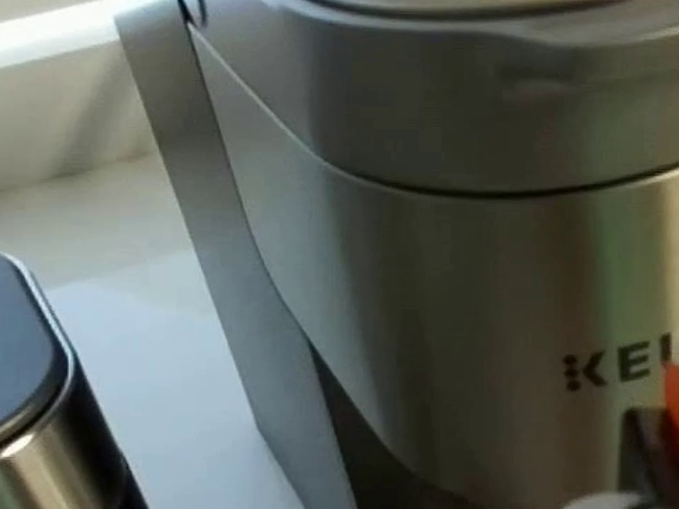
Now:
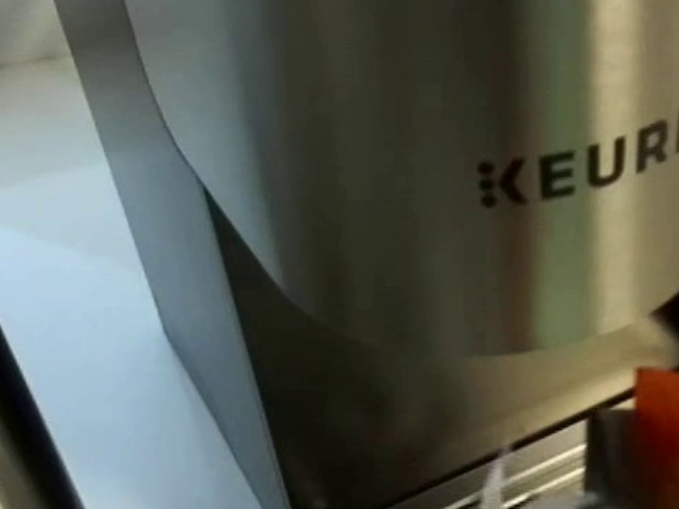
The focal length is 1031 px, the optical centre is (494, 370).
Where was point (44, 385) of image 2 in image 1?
[148, 481]
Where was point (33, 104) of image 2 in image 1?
[127, 200]
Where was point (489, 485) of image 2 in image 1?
out of view
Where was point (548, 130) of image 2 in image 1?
[625, 326]
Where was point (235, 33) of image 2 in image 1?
[344, 246]
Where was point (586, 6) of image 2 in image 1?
[653, 228]
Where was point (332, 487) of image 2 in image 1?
out of view
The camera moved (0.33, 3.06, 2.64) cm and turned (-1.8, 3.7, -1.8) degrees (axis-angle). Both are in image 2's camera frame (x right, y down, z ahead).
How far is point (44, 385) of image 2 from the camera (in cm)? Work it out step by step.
Same point in image 1: (148, 481)
Lens distortion: small
Without the rotation = (148, 481) rotated by (1.8, -3.7, 1.8) degrees = (70, 438)
Shift in y = 438 − 385 = 53 px
Pixels from centre = 438 − 370 = 68 px
Depth = (focal length × move down − pixels from centre × move ahead) / shift = (1031 × 3.06 − 68 × 2.64) / 53 = (3154.86 − 179.52) / 53 = 2975.34 / 53 = 56.1 cm
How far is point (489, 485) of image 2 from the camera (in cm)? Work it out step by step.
Same point in image 1: out of view, so can't triangulate
Depth ≈ 43.5 cm
